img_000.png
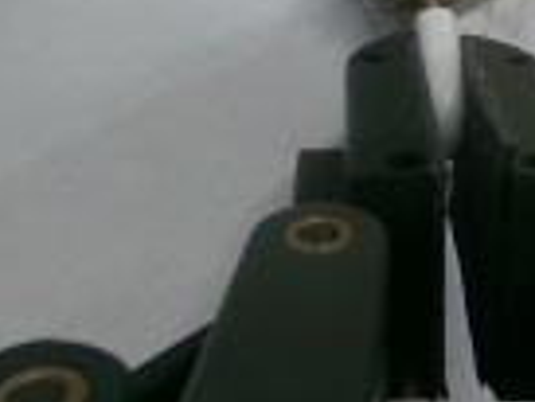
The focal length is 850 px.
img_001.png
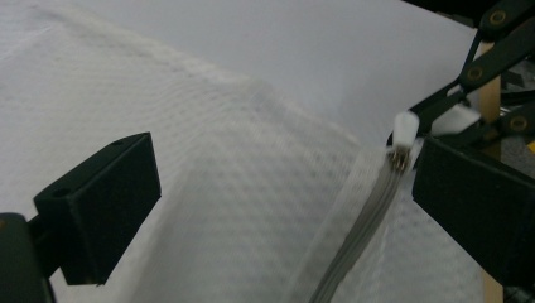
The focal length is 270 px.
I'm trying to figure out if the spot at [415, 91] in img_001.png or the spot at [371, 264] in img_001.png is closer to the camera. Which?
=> The nearer one is the spot at [371, 264] in img_001.png.
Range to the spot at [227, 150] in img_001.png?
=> It's 163 millimetres away.
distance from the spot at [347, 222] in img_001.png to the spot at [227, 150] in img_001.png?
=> Just about 79 millimetres.
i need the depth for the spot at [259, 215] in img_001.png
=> About 152 millimetres.
